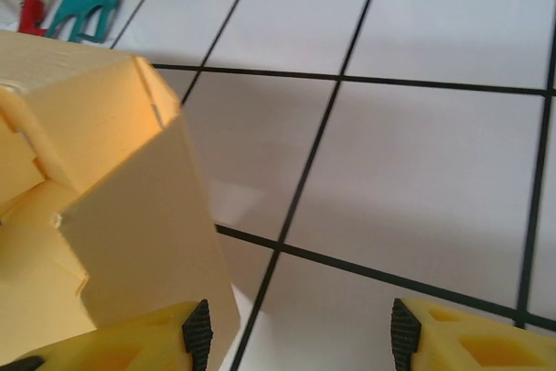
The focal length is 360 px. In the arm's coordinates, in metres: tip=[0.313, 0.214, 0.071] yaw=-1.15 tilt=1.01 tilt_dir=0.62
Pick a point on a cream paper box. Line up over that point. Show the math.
Cream paper box: pixel (108, 242)
Spot straight below the gripper: (346, 343)
Error right in the image ≈ -0.031 m
Error up in the image ≈ 0.012 m
Image right, in the arm's axes = (cos(yaw), sin(yaw)) = (cos(-1.15), sin(-1.15)) = (0.408, -0.913)
Image up, in the arm's axes = (-sin(yaw), cos(yaw)) = (0.913, 0.408)
Move = error right × image right + error up × image up = -0.031 × (0.408, -0.913) + 0.012 × (0.913, 0.408) = (-0.002, 0.033) m
Goal = tip + move = (0.313, 0.214) + (-0.002, 0.033) = (0.311, 0.247) m
Distance to move = √((-0.002)² + 0.033²) = 0.033 m
Lined up before the move (within 0.02 m)? 0.033 ≥ 0.02, so no
